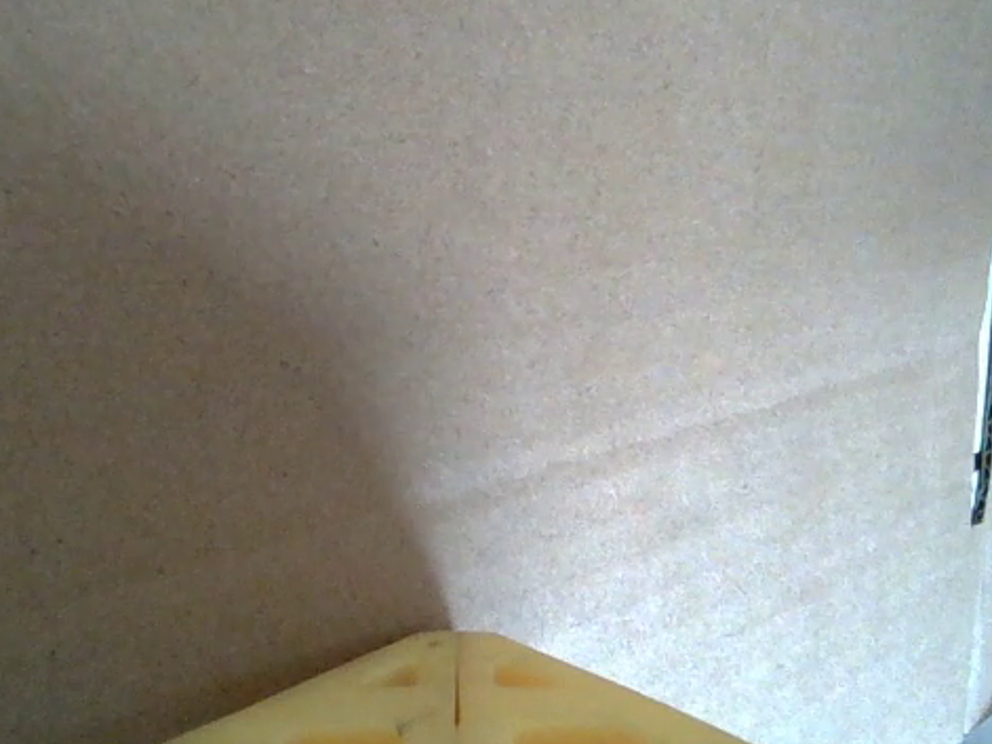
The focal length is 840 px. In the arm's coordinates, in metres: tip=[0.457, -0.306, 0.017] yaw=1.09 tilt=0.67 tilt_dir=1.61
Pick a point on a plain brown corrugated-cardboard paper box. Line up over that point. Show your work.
Plain brown corrugated-cardboard paper box: pixel (302, 262)
Where the gripper would land: (430, 662)
Offset right in the image ≈ -0.015 m
Offset up in the image ≈ 0.046 m
Image right, in the arm's axes = (cos(yaw), sin(yaw)) = (cos(1.09), sin(1.09)) = (0.462, 0.887)
Image up, in the arm's axes = (-sin(yaw), cos(yaw)) = (-0.887, 0.462)
Move = offset right × image right + offset up × image up = -0.015 × (0.462, 0.887) + 0.046 × (-0.887, 0.462) = (-0.048, 0.008) m
Target = tip + move = (0.457, -0.306) + (-0.048, 0.008) = (0.409, -0.298) m
Length of the move = √((-0.048)² + 0.008²) = 0.049 m
Lined up to begin with (within 0.02 m)? 0.049 ≥ 0.02, so no
